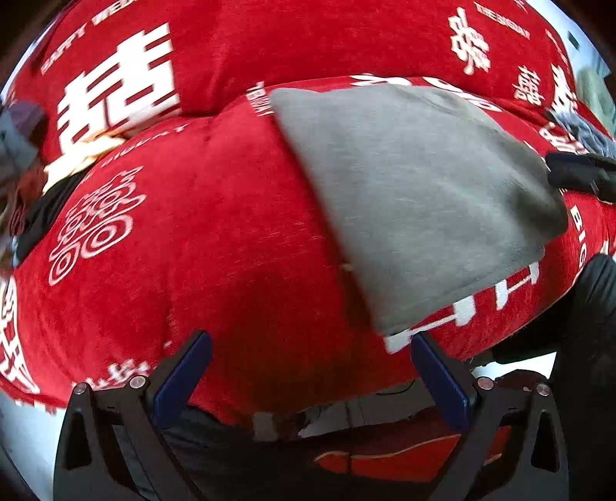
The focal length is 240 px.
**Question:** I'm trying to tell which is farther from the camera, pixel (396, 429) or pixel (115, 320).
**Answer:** Pixel (396, 429).

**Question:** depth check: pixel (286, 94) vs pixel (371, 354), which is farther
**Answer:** Pixel (286, 94).

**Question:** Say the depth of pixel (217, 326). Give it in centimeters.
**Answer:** 16.2 centimeters.

